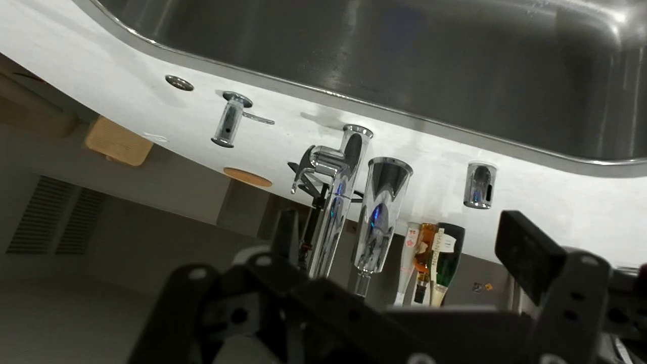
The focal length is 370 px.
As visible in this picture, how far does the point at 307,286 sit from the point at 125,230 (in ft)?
26.757

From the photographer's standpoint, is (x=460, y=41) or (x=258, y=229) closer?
(x=460, y=41)

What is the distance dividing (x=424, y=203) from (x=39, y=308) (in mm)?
5872

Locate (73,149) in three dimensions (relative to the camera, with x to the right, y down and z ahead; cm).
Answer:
(-370.7, -48.9, 545.4)

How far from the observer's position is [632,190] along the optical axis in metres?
0.543

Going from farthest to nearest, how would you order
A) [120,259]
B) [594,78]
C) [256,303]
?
[120,259] > [594,78] > [256,303]

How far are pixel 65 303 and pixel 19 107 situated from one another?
2.849m

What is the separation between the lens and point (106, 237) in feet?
23.647

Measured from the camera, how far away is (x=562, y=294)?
3.61 inches

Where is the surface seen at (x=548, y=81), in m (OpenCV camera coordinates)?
(0.323, -0.148, 0.540)

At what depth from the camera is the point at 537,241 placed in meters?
0.130

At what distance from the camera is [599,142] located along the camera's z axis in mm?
515

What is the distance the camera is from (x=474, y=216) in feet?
3.288

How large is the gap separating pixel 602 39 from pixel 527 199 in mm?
306

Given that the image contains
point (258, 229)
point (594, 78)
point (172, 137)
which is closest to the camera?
point (594, 78)

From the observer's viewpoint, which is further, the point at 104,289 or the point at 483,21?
the point at 104,289

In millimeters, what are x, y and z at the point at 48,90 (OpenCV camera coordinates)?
(-3157, -1051, 4223)

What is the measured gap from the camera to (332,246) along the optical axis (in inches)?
21.61

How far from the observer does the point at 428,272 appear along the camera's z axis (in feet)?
4.055

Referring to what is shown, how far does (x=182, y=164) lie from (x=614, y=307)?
5848 millimetres

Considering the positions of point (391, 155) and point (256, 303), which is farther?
point (391, 155)

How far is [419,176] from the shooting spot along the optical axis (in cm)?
76.8

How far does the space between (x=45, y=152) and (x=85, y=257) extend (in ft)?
8.700
